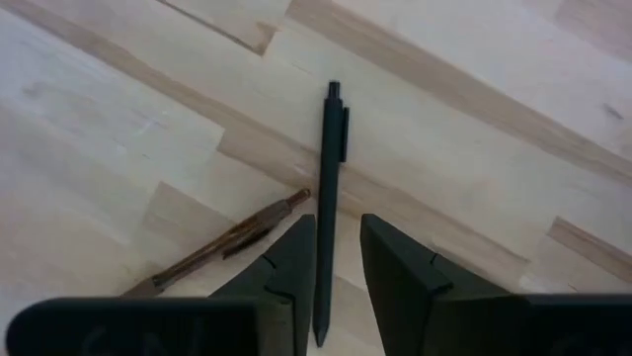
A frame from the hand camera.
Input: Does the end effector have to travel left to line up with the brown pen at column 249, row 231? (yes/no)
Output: yes
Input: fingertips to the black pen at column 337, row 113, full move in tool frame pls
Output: 1 mm to the right / 26 mm up / 80 mm forward
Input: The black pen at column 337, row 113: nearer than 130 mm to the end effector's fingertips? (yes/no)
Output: yes
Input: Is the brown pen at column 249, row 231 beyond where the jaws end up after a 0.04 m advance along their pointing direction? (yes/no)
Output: yes
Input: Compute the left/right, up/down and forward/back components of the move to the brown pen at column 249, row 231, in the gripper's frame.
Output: 48 mm to the left / 37 mm down / 63 mm forward
